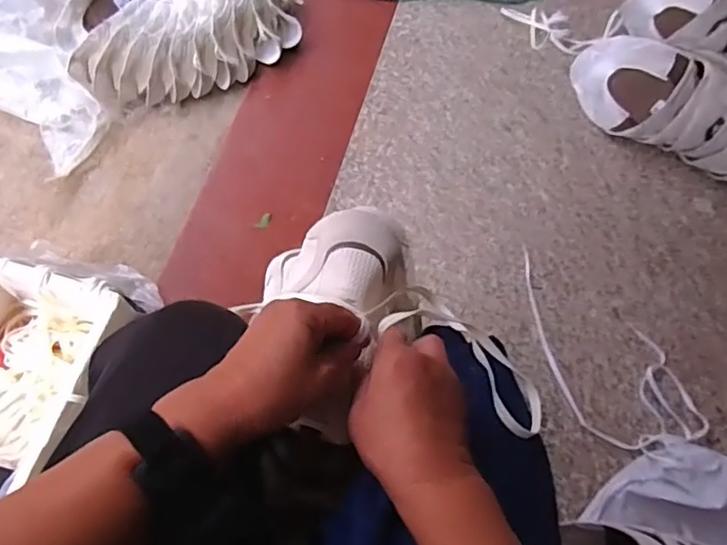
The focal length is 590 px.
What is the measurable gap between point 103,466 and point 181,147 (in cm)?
85.4

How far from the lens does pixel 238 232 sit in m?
0.950

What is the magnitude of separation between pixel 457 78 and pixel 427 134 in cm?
15.5

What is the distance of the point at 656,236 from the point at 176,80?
88.7 centimetres

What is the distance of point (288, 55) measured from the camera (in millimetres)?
1126

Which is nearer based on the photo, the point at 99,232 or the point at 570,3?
the point at 99,232

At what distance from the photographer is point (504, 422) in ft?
1.464

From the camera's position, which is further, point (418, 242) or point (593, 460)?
point (418, 242)

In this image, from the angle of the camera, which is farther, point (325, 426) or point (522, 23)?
point (522, 23)

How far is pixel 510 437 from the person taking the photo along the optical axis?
1.458 ft

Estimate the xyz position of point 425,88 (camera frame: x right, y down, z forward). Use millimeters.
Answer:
(115, -352, 1142)

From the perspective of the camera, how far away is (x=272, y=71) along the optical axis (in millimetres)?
1110

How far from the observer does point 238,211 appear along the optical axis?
0.968 metres

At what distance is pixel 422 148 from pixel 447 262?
0.227m

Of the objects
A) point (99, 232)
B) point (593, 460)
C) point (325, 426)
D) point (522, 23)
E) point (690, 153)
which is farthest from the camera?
point (522, 23)

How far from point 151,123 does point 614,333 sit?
0.877 metres

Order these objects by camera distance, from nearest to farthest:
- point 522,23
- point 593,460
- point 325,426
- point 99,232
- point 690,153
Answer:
point 325,426
point 593,460
point 99,232
point 690,153
point 522,23

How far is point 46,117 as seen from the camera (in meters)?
1.040

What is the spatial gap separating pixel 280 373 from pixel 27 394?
0.548 meters

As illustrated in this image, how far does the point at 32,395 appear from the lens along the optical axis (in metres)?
0.727

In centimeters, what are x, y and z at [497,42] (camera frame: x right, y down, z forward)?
(26.2, -46.1, 120.9)

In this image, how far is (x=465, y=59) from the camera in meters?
1.186

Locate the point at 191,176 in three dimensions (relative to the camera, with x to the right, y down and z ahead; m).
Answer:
(-0.310, -0.173, 1.034)
